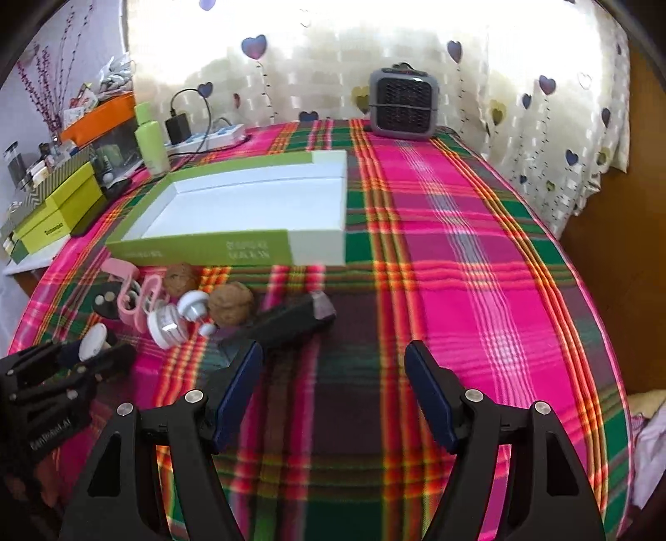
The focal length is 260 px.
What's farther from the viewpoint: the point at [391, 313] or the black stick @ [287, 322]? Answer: The point at [391, 313]
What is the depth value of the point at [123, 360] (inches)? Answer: Around 4.9 in
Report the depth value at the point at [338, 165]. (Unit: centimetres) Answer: Around 26.9 cm
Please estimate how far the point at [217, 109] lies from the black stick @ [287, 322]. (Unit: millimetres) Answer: Around 651 mm
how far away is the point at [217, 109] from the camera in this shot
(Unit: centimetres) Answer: Around 50.9 cm
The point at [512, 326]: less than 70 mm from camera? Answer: No
